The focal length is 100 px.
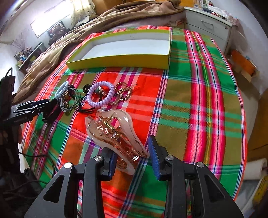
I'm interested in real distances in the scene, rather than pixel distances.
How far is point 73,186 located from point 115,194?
0.08m

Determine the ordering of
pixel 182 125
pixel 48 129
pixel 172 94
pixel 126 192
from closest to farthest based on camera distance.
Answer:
pixel 126 192
pixel 182 125
pixel 172 94
pixel 48 129

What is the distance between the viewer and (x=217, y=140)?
10.6cm

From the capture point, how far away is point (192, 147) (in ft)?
0.36

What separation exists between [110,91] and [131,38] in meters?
0.22

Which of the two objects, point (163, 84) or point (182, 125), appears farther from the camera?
point (163, 84)

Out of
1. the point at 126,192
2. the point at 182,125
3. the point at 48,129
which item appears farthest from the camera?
the point at 48,129

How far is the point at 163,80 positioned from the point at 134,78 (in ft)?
0.17

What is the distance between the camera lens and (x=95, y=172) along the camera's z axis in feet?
0.20

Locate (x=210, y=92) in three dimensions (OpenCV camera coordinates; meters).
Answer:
(0.133, -0.034, 0.137)

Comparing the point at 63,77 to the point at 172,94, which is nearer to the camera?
the point at 172,94

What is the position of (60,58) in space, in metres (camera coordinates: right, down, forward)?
(-0.428, -0.318, 0.434)

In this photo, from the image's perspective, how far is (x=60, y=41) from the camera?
835 millimetres

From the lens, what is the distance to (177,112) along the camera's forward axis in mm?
138

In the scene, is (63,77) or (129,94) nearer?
(129,94)

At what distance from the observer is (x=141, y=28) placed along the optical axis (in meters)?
0.30

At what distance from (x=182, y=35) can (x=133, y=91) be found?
0.894 feet

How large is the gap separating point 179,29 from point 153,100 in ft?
1.13

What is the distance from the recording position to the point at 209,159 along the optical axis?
98 millimetres

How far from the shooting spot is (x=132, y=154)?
0.354 ft

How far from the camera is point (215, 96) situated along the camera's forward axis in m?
0.13

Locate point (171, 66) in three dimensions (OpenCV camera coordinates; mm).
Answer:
(74, -91, 179)

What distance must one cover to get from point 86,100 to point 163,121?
129 mm
